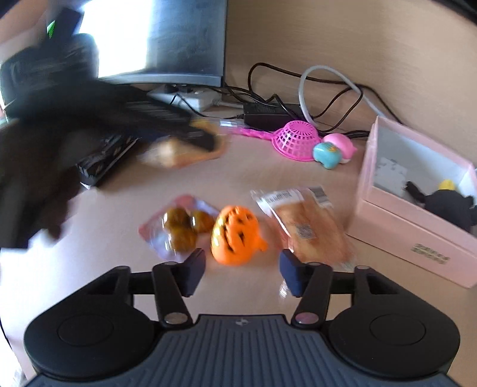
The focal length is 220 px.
With view-space z negative in front of the camera, would the white power strip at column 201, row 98 or the bread packet at column 307, row 225 have a z of smaller magnitude? Answer the bread packet at column 307, row 225 or the white power strip.

The bread packet.

To slide the white power strip until it touches the bread packet at column 307, row 225, which way, left or right, must the white power strip be pushed as seen in the image?

Right.

If this image had been mistakenly mirrored left-to-right, on which side of the orange pumpkin toy would the bread packet at column 307, row 225 appear, left or right?

Left.

Would it be a mistake to say the white power strip is farther from the camera than the bread packet at column 307, row 225?

No.

